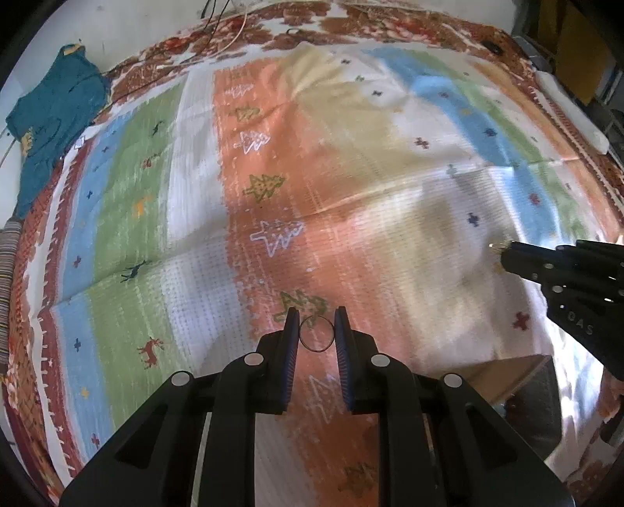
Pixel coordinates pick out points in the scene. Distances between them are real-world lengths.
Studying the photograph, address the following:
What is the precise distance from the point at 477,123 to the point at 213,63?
20.39 inches

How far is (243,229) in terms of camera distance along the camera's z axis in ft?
0.633

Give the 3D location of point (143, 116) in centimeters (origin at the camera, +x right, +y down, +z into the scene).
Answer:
(-31.1, -25.4, 29.1)

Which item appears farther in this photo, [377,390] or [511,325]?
[511,325]

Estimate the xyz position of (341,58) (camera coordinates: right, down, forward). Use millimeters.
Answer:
(45, -360, 322)

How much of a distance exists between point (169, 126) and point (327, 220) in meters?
0.286

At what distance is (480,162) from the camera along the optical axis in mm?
222

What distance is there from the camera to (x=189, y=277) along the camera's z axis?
0.577ft

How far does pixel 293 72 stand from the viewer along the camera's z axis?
307mm

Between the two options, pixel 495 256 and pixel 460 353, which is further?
pixel 495 256

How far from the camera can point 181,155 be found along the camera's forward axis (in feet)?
0.788

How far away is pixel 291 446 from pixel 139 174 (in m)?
0.337

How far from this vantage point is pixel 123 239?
0.198 meters

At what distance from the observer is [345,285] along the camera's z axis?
7.34 inches

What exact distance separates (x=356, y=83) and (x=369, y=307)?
32.5 centimetres

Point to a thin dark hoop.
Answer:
[316, 334]

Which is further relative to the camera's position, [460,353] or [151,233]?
[151,233]

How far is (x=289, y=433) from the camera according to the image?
13.6cm

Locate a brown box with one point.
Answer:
[511,374]

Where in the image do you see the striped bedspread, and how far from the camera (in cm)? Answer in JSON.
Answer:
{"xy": [195, 195], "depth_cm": 21.8}
